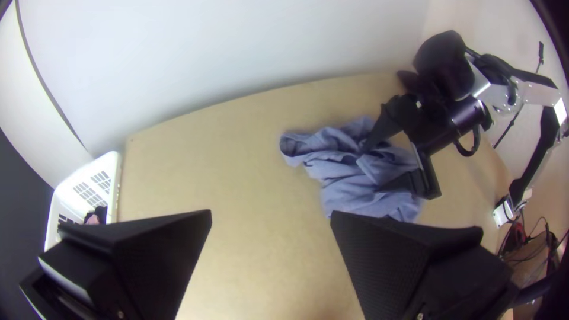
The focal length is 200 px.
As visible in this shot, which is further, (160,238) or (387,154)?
(387,154)

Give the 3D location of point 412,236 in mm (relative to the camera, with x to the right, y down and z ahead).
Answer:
(44, 22, 49)

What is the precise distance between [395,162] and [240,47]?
0.605 meters

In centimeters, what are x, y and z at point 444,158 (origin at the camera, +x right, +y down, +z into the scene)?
(47.9, -1.5, 41.1)

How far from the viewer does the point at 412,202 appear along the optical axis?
29.5cm

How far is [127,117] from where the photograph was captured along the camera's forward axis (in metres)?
0.671

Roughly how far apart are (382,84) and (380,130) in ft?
1.522

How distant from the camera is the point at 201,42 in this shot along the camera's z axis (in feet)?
1.865

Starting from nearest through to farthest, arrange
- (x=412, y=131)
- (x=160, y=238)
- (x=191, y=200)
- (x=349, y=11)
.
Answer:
(x=160, y=238) < (x=412, y=131) < (x=191, y=200) < (x=349, y=11)

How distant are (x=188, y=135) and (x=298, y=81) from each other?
53.2 cm

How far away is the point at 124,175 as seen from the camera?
1.451ft

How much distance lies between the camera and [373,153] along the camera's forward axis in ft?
1.138

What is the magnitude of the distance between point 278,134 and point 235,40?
39.5cm

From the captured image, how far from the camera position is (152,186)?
0.418 metres

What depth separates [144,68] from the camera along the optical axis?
56.0cm

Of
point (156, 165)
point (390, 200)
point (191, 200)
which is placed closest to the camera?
point (390, 200)

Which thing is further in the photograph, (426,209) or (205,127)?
(205,127)

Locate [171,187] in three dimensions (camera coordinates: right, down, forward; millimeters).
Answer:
(-218, 52, 414)

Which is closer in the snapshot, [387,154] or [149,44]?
[387,154]

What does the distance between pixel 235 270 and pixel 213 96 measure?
64.9cm

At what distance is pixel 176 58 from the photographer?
580 millimetres

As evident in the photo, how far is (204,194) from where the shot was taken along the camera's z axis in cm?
40.0

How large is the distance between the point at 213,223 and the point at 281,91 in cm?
42.9
